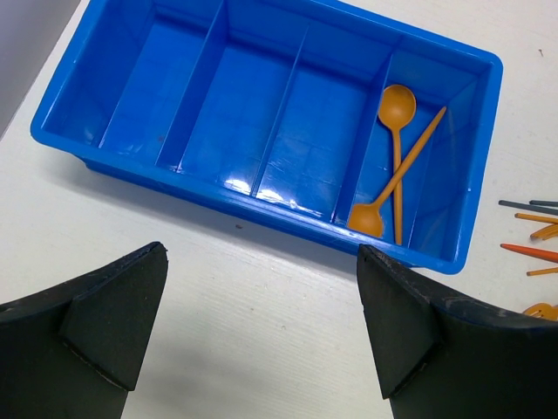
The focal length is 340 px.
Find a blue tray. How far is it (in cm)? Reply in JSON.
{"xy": [233, 106], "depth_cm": 35.4}
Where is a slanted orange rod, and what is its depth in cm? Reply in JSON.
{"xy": [545, 255], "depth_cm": 34.8}
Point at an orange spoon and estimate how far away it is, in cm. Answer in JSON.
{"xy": [364, 220], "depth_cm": 32.4}
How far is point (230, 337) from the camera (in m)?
0.32
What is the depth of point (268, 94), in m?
0.36
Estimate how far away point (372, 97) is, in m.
0.34
